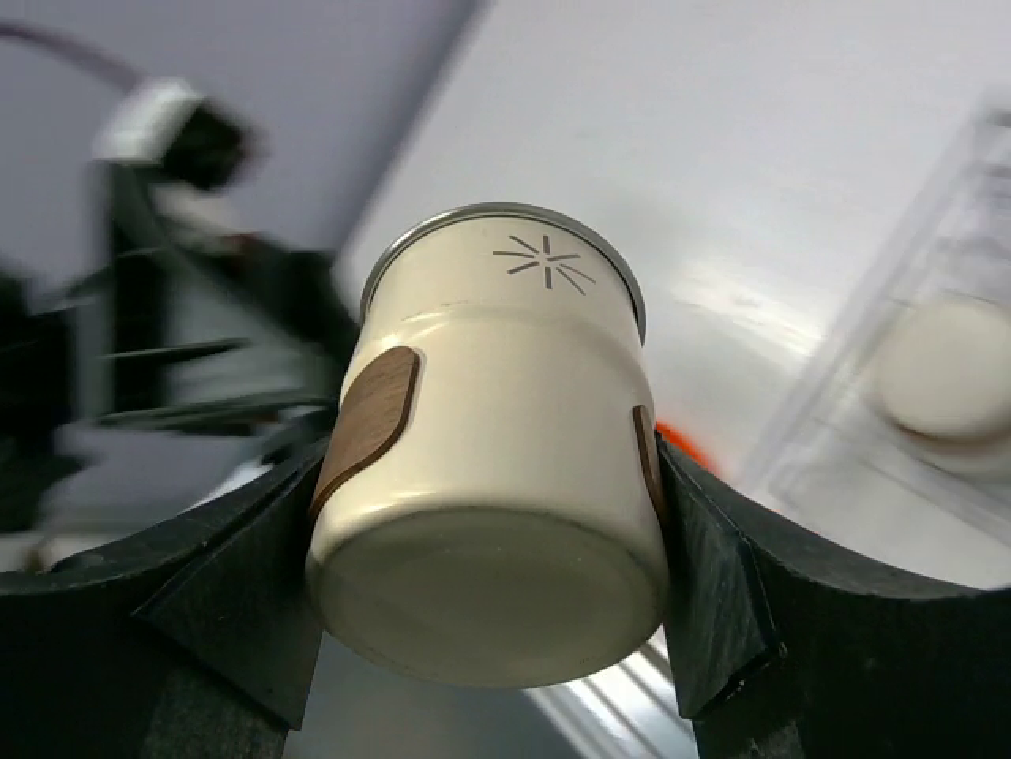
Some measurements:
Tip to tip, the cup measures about 10.6 centimeters.
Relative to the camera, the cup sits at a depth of 9.6 centimeters.
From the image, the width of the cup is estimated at 6.0 centimeters.
